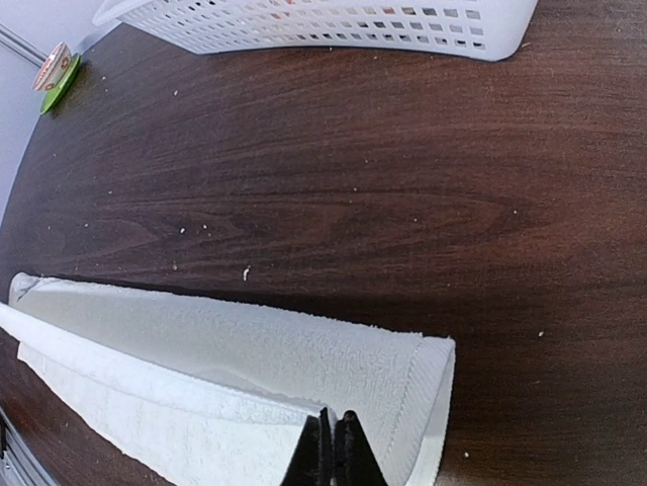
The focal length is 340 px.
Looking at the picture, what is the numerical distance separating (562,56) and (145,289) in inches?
12.24

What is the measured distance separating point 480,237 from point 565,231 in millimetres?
41

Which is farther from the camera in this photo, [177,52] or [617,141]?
[177,52]

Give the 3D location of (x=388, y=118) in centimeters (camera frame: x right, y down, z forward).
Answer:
(3.3, -6.7, 17.9)

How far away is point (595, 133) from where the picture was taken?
5.11 inches

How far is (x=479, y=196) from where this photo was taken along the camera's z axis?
14.8 cm

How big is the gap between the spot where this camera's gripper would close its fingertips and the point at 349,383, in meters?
0.043

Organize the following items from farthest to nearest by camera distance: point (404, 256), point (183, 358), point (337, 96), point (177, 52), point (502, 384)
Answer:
point (177, 52), point (337, 96), point (183, 358), point (404, 256), point (502, 384)

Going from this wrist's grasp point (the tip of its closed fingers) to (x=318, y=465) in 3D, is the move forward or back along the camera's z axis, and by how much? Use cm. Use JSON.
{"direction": "back", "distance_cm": 2.8}

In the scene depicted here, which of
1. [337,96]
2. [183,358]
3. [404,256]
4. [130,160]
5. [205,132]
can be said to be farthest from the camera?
[130,160]

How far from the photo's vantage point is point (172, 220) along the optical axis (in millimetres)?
227

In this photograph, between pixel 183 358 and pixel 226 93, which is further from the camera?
pixel 226 93

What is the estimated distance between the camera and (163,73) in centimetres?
30.7

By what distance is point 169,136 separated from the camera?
10.23 inches

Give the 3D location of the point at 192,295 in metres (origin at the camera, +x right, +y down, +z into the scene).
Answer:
(-0.084, 0.034, 0.200)

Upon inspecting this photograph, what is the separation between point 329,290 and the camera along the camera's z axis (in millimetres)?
165

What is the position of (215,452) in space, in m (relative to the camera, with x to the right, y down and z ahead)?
(-0.062, 0.116, 0.157)

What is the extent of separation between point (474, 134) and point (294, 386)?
148 mm

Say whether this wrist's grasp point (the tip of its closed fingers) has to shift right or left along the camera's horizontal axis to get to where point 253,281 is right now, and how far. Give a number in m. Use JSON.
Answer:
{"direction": "left", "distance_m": 0.043}

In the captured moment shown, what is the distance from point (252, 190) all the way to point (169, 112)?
0.485ft

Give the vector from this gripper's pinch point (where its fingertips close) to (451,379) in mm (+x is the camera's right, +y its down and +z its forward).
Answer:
(50, 3, 37)

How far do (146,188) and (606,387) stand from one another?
32.4 centimetres

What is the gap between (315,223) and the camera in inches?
7.04

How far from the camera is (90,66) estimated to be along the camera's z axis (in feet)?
1.529

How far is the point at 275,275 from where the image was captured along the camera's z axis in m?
0.180

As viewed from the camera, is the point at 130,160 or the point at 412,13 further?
the point at 130,160
